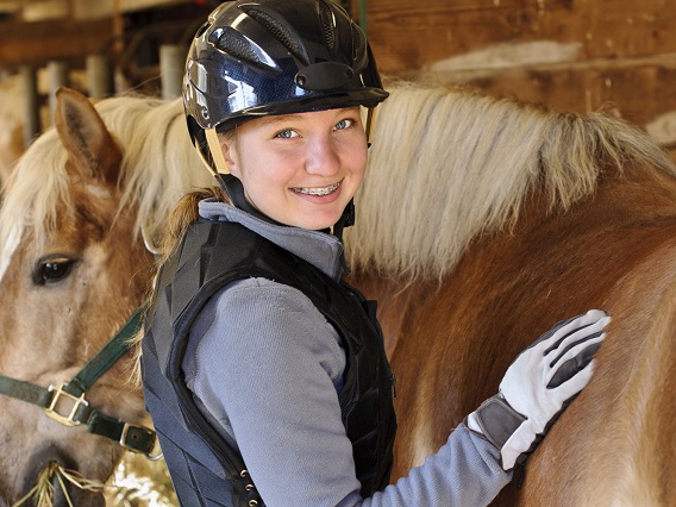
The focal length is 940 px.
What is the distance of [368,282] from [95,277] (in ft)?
2.04

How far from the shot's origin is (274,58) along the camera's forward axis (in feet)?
4.51

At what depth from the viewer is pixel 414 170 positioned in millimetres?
1973

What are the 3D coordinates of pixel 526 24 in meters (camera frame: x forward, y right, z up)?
(2.74, 0.55, 0.67)

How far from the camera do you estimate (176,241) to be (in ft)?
4.86

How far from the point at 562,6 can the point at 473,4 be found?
27 centimetres

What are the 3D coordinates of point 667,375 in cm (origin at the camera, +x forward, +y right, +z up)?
(103, 36, -13)

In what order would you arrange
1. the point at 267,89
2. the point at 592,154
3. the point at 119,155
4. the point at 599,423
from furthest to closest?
1. the point at 119,155
2. the point at 592,154
3. the point at 267,89
4. the point at 599,423

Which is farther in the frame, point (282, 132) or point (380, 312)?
point (380, 312)

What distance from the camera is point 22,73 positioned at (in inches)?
238

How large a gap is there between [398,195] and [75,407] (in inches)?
34.3

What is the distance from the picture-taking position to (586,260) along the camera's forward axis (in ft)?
4.89

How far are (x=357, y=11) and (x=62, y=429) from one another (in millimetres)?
1401

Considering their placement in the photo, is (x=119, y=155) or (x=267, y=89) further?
(x=119, y=155)

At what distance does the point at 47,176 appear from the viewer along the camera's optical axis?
218cm

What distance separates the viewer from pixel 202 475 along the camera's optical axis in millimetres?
1315

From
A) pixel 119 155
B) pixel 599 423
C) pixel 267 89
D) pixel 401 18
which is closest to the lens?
pixel 599 423

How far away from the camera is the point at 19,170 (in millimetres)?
2238

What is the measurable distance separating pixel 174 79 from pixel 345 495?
2.80 metres

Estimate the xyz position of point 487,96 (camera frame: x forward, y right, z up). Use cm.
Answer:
(201, 32, 34)

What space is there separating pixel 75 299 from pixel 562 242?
111 cm

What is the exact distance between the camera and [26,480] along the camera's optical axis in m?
2.15

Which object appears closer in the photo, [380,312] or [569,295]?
[569,295]
